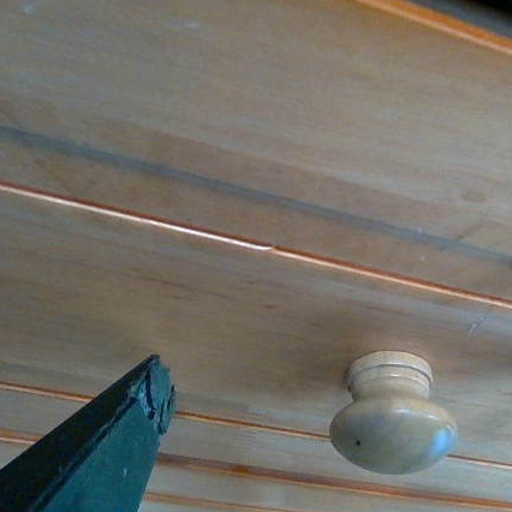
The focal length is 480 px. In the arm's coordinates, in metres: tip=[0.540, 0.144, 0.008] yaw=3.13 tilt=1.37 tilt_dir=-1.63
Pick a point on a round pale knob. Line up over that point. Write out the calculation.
Round pale knob: at (392, 416)
Going straight down, the gripper lands at: (351, 366)
Gap right in the image ≈ 0.005 m
Gap up in the image ≈ -0.013 m
Image right, in the arm's axes = (cos(yaw), sin(yaw)) = (cos(3.13), sin(3.13)) = (-1.000, 0.012)
Image up, in the arm's axes = (-sin(yaw), cos(yaw)) = (-0.012, -1.000)
Move = gap right * image right + gap up * image up = 0.005 * (-1.000, 0.012) + (-0.013) * (-0.012, -1.000) = (-0.005, 0.013) m
Target = tip + move = (0.540, 0.144) + (-0.005, 0.013) = (0.535, 0.157) m
Distance to move = sqrt((-0.005)^2 + 0.013^2) = 0.014 m
Lined up before the move (within 0.02 m)? 0.014 < 0.02, so yes
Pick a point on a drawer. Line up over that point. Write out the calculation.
Drawer: at (291, 146)
Going straight down, the gripper lands at: (351, 366)
Gap right in the image ≈ -0.024 m
Gap up in the image ≈ -0.002 m
Image right, in the arm's axes = (cos(yaw), sin(yaw)) = (cos(3.13), sin(3.13)) = (-1.000, 0.012)
Image up, in the arm's axes = (-sin(yaw), cos(yaw)) = (-0.012, -1.000)
Move = gap right * image right + gap up * image up = -0.024 * (-1.000, 0.012) + (-0.002) * (-0.012, -1.000) = (0.024, 0.002) m
Target = tip + move = (0.540, 0.144) + (0.024, 0.002) = (0.564, 0.146) m
Distance to move = sqrt(0.024^2 + 0.002^2) = 0.024 m
Lined up before the move (within 0.02 m)? 0.024 >= 0.02, so no
